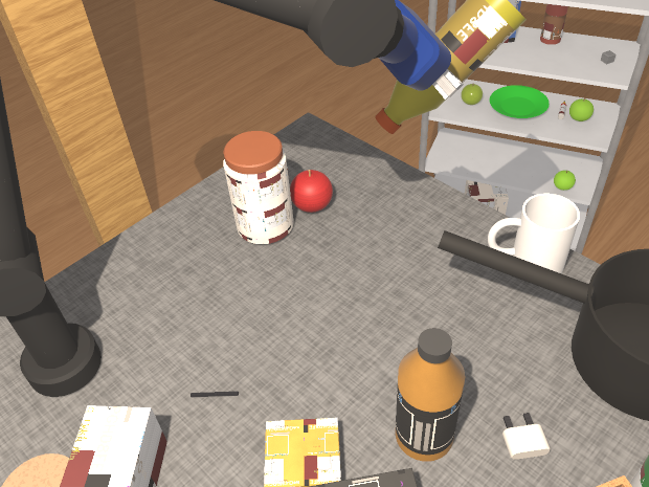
**Question:** Which object has the greater depth, the jar at (259, 186) or the bottle at (428, 397)?
1) the bottle 2) the jar
**Answer:** 2) the jar

**Question:** Which object has the greater depth, the box at (300, 454) or point (401, 185)?
1) point (401, 185) 2) the box at (300, 454)
**Answer:** 1) point (401, 185)

**Question:** Which object has the greater depth, the charger at (524, 439) or point (466, 120)?
1) the charger at (524, 439) 2) point (466, 120)
**Answer:** 2) point (466, 120)

**Question:** Which object has the greater depth, point (68, 112) or point (577, 338)?
1) point (68, 112) 2) point (577, 338)
**Answer:** 1) point (68, 112)

**Question:** camera to point (93, 401) distance pls
1) 76.1 centimeters 2) 43.9 centimeters
**Answer:** 1) 76.1 centimeters

**Question:** how far is it the box at (300, 454) to the bottle at (428, 397)
1) 37.0 centimeters 2) 15.6 centimeters 3) 24.0 centimeters 4) 57.0 centimeters
**Answer:** 2) 15.6 centimeters

**Question:** What's the range from the camera to point (413, 443)?
1) 352.8 centimeters 2) 202.8 centimeters 3) 116.6 centimeters 4) 67.0 centimeters
**Answer:** 4) 67.0 centimeters

**Question:** Could you work out the distance between the charger at (524, 439) and the jar at (259, 186)?
1) 43.2 centimeters 2) 22.5 centimeters
**Answer:** 1) 43.2 centimeters

